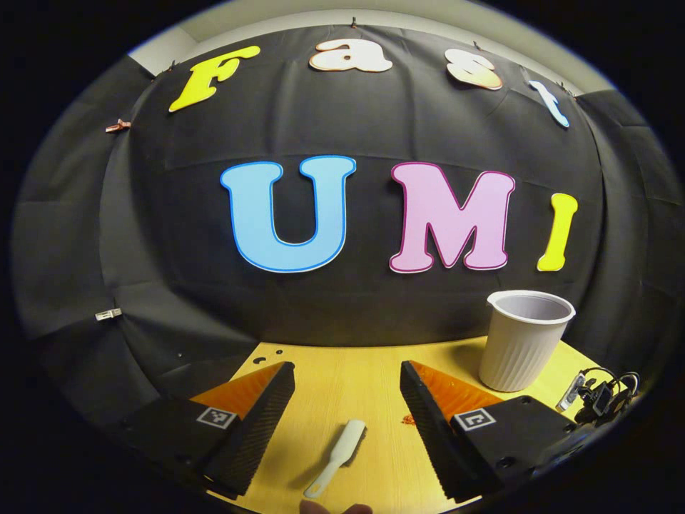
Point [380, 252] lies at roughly 52 cm from the camera.
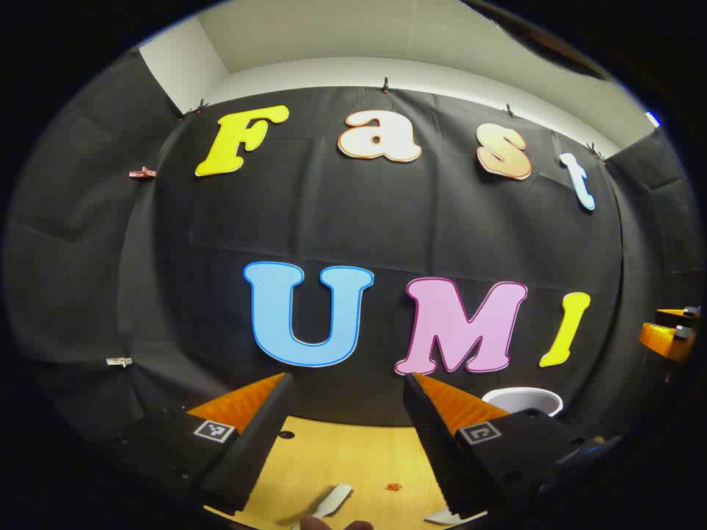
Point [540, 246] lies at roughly 53 cm from the camera.
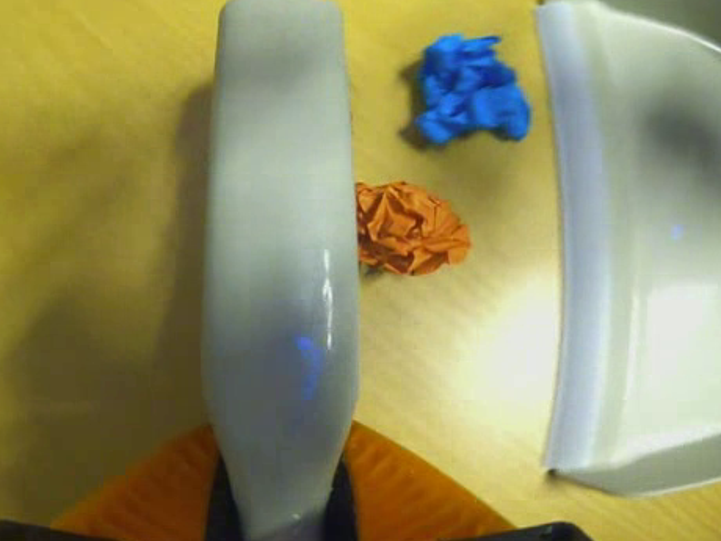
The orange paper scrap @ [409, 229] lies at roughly 16 cm from the camera.
